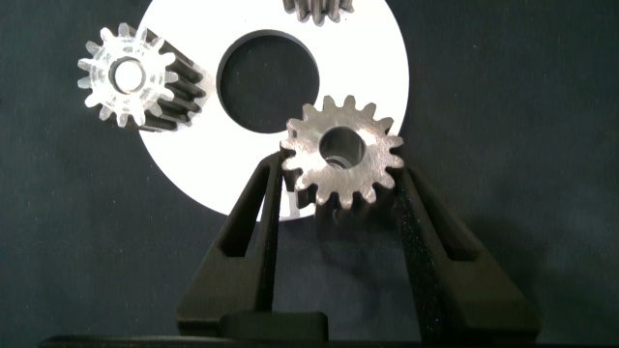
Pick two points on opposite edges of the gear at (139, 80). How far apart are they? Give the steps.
True size ≈ 4.0 cm
Opposite edges: (109, 120), (168, 44)
Size in pixels = sqrt((168 - 109)^2 + (120 - 44)^2) = 96 px
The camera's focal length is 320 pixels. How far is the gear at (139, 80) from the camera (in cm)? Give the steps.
Distance from the camera = focal length * true size / size in pixels = 320 * 4.0 / 96 = 13.3 cm
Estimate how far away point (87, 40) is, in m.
0.159
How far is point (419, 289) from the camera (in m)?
0.091
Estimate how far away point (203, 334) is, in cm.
6.5
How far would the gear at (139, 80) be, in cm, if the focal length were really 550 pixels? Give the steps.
Distance from the camera = focal length * true size / size in pixels = 550 * 4.0 / 96 = 22.9 cm
